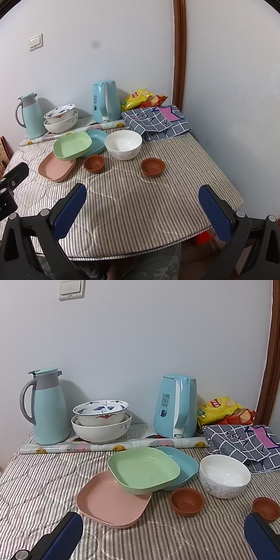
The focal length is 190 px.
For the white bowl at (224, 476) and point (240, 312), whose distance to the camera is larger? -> Point (240, 312).
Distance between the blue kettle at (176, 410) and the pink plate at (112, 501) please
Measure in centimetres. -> 31.8 cm.
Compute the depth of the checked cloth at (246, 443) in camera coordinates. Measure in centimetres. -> 52.7 cm.
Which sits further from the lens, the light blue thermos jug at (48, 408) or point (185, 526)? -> The light blue thermos jug at (48, 408).
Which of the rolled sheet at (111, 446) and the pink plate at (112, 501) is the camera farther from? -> The rolled sheet.
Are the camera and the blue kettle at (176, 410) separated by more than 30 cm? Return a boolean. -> True
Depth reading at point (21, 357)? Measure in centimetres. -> 59.8 cm.
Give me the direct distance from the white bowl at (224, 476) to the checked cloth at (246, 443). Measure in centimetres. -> 17.8 cm.
